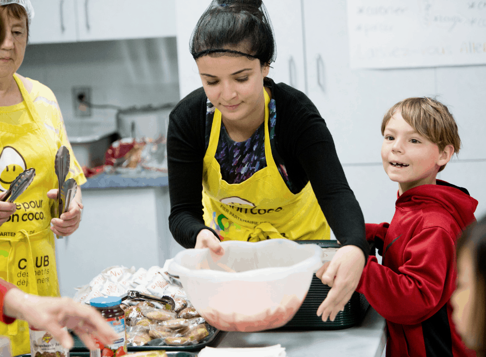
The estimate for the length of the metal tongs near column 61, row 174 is twenty-six centimetres.
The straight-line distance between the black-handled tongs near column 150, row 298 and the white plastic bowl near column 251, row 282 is fifty-six centimetres.
